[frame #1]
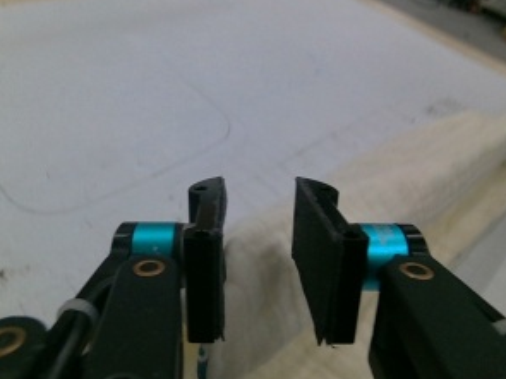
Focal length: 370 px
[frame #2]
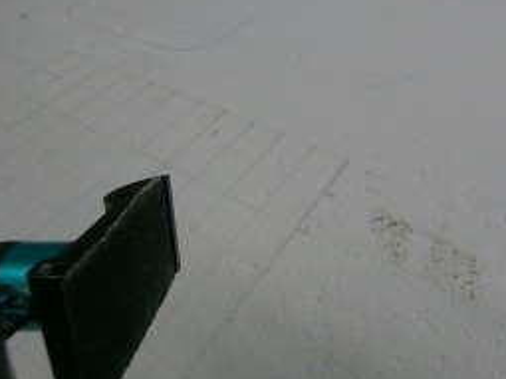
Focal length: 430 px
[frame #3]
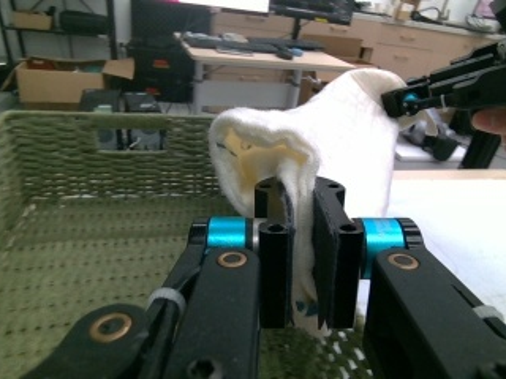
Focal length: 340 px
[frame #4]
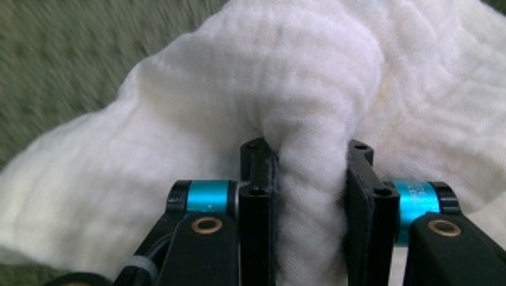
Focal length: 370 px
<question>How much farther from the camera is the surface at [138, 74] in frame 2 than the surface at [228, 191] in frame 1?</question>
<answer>0.07 metres</answer>
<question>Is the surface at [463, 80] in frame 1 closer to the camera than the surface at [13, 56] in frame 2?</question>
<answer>nope</answer>
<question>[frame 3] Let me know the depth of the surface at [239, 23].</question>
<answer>about 2.19 metres</answer>
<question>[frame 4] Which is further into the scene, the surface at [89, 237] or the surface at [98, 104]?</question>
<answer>the surface at [98, 104]</answer>
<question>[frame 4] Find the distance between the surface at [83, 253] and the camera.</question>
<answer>about 0.12 metres</answer>
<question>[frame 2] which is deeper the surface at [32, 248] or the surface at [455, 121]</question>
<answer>the surface at [455, 121]</answer>
